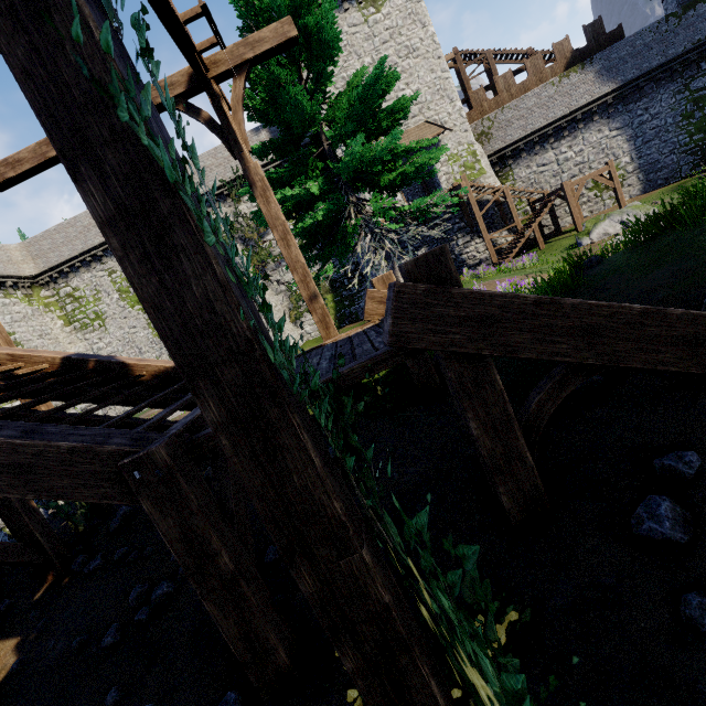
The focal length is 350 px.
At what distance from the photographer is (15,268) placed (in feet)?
86.9

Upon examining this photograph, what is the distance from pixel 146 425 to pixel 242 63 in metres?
6.49

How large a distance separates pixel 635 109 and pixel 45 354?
3557 centimetres

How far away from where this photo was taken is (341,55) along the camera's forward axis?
77.4 ft

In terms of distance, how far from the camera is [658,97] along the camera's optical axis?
24.3 meters

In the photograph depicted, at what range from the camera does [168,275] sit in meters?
1.33

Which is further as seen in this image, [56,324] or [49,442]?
[56,324]

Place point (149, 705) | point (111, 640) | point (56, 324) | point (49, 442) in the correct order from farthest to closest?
point (56, 324), point (111, 640), point (149, 705), point (49, 442)

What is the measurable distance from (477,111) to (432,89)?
4.70 m

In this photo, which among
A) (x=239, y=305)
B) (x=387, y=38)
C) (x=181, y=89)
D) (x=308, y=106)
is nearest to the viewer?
(x=239, y=305)

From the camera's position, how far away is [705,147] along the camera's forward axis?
80.3 feet

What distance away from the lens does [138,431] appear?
3.21 metres

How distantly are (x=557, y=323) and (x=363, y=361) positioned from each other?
160 cm

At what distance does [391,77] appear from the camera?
8133 mm

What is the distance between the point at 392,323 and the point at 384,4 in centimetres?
3053

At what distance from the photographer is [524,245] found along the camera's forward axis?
24.1 metres

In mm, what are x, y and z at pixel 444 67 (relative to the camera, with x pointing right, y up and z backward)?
(6167, 19324, -23922)

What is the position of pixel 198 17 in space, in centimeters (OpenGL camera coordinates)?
(-230, 498, -523)

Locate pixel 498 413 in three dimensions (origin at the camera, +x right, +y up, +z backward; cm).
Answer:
(123, -51, -300)

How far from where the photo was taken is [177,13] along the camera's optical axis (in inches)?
195

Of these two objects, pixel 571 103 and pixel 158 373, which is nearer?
pixel 158 373

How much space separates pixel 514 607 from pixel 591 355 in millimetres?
1959

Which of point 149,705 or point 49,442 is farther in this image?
point 149,705
